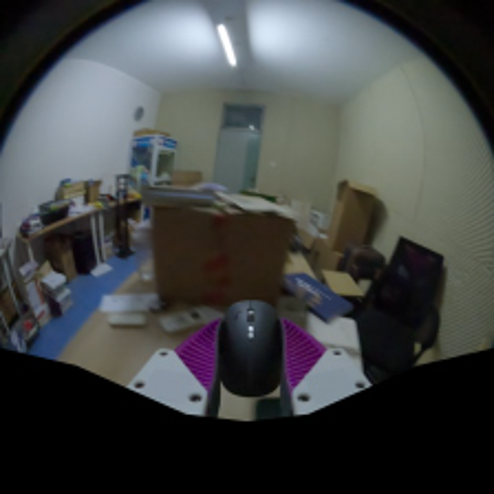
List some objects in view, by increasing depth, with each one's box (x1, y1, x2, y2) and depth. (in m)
1. wooden desk: [57, 273, 258, 421], 0.323 m
2. large brown cardboard box: [152, 207, 296, 307], 0.533 m
3. wooden desk: [322, 269, 364, 298], 1.397 m
4. black office chair: [337, 245, 386, 282], 1.565 m
5. wooden desk: [18, 198, 141, 260], 1.792 m
6. large brown cardboard box: [326, 181, 377, 251], 1.849 m
7. white box: [311, 210, 329, 229], 3.156 m
8. door: [214, 128, 260, 192], 3.400 m

